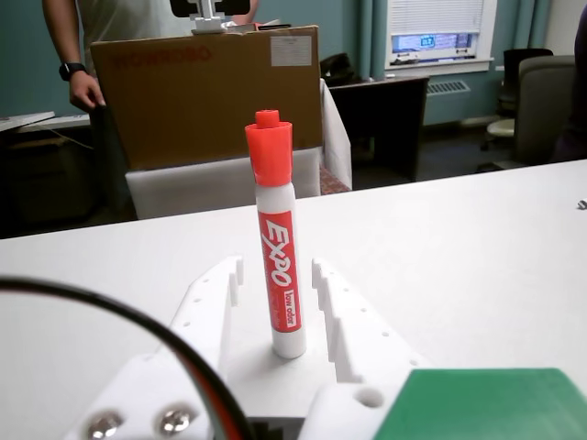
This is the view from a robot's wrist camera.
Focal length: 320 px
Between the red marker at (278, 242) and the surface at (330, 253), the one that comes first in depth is the red marker at (278, 242).
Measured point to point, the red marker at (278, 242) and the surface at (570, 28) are 392 cm apart.
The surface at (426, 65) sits 282 cm from the camera.
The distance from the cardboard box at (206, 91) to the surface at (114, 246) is 39 cm.
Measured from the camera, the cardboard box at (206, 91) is 58 cm away.
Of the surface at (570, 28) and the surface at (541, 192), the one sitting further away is the surface at (570, 28).
